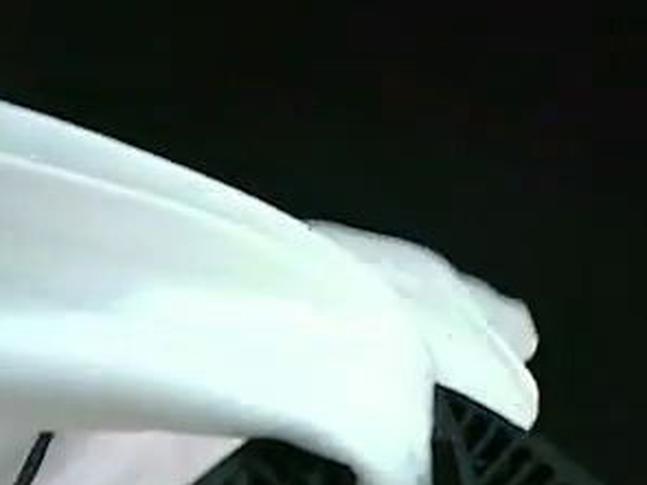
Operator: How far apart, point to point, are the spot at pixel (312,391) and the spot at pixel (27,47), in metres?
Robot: 0.19 m.
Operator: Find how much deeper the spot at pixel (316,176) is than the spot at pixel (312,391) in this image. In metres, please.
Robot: 0.16 m.
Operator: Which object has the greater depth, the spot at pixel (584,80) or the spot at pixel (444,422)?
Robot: The spot at pixel (584,80).
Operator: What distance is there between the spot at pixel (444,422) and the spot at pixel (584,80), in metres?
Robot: 0.21 m.
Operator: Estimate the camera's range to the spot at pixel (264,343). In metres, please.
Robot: 0.13 m.
